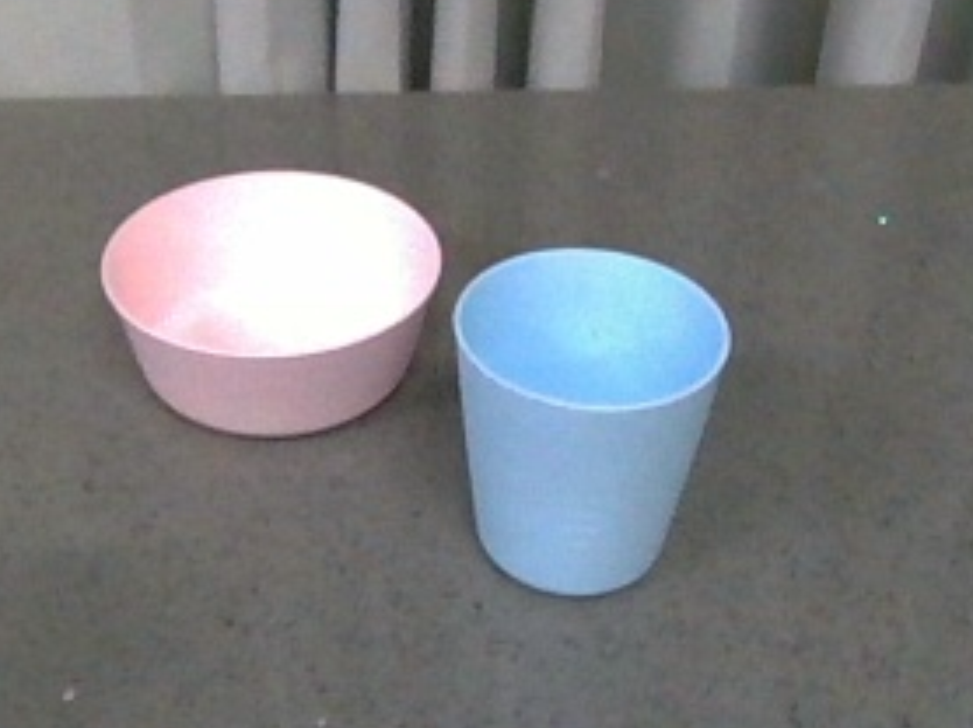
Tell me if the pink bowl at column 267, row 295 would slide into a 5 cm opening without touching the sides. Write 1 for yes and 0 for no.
0

